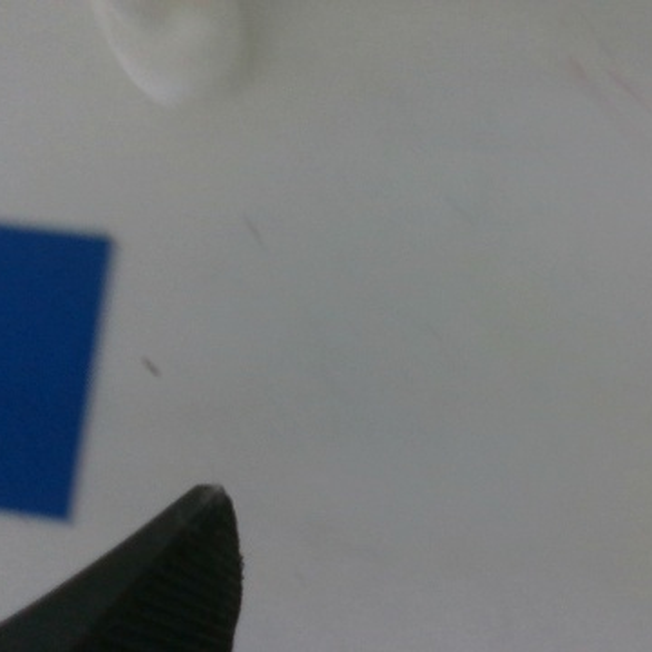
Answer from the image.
Lateral offset direction of the shoe relative to the TCP: left or right?

Left.

